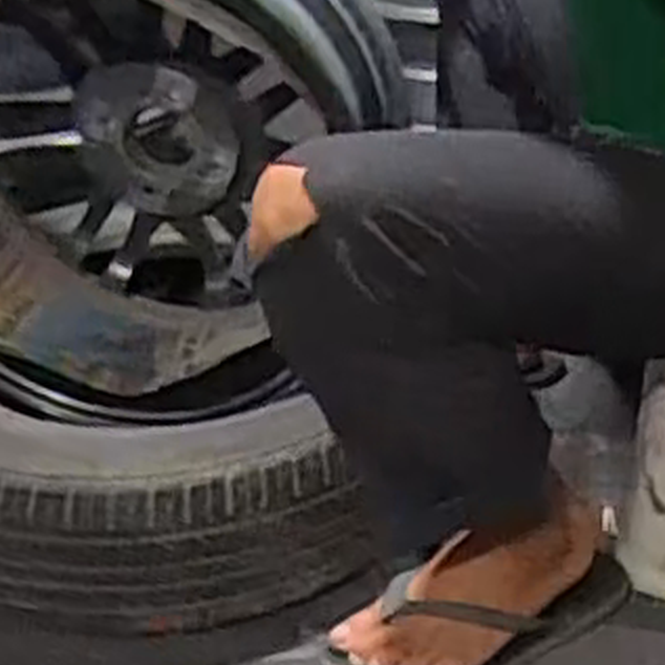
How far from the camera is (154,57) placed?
3.353 feet

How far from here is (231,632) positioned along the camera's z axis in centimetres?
97.2

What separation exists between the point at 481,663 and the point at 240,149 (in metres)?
0.467

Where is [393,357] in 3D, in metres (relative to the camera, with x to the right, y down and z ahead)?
(0.036, 0.015, 0.702)

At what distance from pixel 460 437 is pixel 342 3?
1.327ft

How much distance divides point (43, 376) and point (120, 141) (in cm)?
21.0

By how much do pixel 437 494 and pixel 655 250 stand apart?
21.4cm

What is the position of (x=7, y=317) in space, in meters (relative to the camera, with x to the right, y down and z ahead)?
(-0.273, -0.012, 1.046)

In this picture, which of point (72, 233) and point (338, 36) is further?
point (72, 233)

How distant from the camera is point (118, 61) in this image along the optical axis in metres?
1.041

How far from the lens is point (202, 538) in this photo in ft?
2.968

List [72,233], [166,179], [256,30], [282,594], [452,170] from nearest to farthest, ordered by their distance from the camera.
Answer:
[452,170] < [256,30] < [282,594] < [166,179] < [72,233]

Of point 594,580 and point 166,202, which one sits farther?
point 166,202

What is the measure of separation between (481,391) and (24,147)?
571 millimetres

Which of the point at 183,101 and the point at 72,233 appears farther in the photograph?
the point at 72,233

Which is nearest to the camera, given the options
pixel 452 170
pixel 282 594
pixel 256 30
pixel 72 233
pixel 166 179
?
pixel 452 170

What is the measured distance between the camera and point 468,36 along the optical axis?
42.49 inches

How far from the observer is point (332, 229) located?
65.5cm

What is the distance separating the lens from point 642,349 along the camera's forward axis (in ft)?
2.691

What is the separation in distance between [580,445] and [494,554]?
0.255 metres

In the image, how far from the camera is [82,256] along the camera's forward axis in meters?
1.198

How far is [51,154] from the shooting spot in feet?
3.710

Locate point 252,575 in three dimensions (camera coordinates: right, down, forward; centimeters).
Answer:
(-6.1, 18.8, 93.9)
